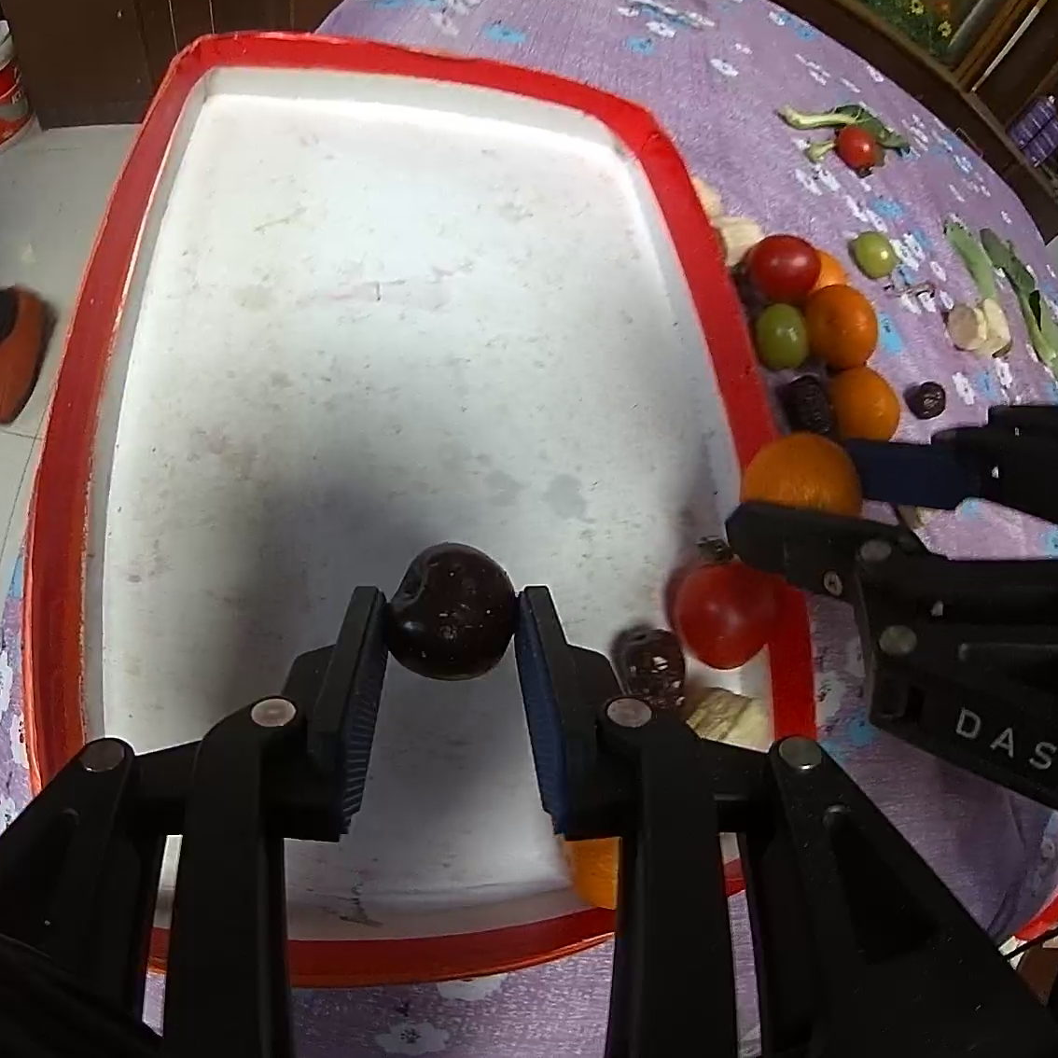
Query: Which one is farther, camera-wise: the half-hidden orange or the dark date? Return JSON.
Result: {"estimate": "dark date"}
Query: Out of the pale chunk and the dark purple plum, which one is the farther away? Return JSON.
Result: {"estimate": "pale chunk"}
Query: Now find how far the half-hidden orange at pixel (595,872) is from the red tomato at pixel (726,616). Use cm. Return JSON.
Result: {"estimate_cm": 7.8}
Query: Do you know how wide the dark purple plum is (cm)? Return JSON.
Result: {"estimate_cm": 2.6}
Query: Which sits closer to the camera, the red tomato or the red-rimmed tray, in this frame? Return JSON.
Result: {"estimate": "red tomato"}
